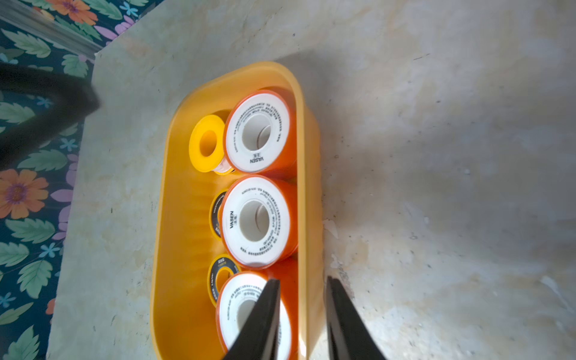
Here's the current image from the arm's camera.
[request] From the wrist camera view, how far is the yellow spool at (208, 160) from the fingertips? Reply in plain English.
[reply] Close to 15.8 centimetres.
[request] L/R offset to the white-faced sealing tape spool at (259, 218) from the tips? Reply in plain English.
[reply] About 3.1 centimetres left.
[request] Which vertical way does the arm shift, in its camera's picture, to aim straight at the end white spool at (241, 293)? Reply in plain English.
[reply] It's down.
